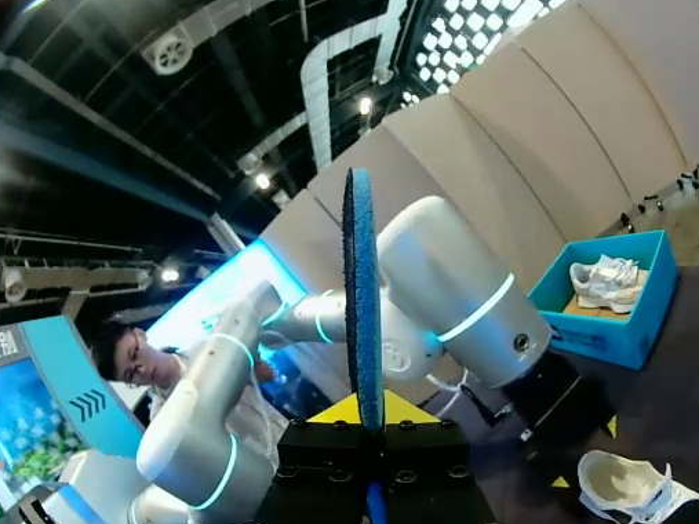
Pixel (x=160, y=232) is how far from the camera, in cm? Close to 525.0 cm.
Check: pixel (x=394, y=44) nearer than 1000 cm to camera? yes
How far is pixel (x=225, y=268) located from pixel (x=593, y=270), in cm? approx 184.8 cm
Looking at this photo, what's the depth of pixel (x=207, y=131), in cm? About 438.3 cm.
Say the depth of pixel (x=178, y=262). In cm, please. Maybe 589.0 cm.
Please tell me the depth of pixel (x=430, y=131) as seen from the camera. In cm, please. The depth is 186.0 cm.
